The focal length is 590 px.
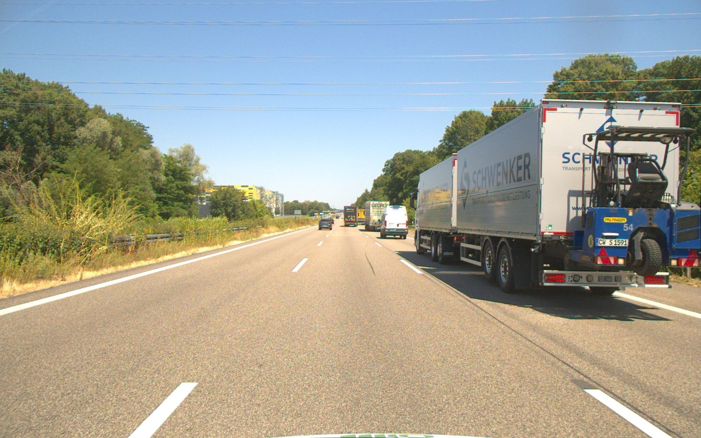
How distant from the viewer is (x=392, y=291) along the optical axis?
12.8 metres

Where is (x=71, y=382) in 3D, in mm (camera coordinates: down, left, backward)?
(1489, 2656, -5503)

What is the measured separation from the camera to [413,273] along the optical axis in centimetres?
1724

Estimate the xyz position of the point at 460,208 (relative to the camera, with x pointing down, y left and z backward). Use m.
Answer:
(-0.21, -3.15, -17.83)

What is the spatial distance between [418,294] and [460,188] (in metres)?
6.19

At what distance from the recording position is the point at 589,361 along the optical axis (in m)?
6.55

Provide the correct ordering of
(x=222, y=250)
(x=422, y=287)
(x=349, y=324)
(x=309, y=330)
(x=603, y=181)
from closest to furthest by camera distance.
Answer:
(x=309, y=330) < (x=349, y=324) < (x=603, y=181) < (x=422, y=287) < (x=222, y=250)

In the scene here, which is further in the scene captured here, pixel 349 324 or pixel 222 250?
pixel 222 250

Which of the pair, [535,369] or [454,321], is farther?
[454,321]

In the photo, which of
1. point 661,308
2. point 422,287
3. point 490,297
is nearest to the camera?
point 661,308

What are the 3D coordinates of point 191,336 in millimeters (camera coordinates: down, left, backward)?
(1498, 2137, -7654)

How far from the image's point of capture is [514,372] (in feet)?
20.1

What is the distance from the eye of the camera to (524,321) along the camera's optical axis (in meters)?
9.12

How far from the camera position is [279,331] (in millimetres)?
8087

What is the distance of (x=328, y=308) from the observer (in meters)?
10.5

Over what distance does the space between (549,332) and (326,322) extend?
3193 millimetres

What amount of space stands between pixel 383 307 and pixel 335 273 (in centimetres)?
647

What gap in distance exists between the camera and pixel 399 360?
6.50m

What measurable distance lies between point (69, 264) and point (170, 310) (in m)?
7.29

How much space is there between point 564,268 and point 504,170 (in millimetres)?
2756

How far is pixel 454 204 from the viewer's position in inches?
735

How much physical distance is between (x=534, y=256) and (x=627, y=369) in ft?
17.5

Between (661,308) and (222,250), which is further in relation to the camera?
(222,250)
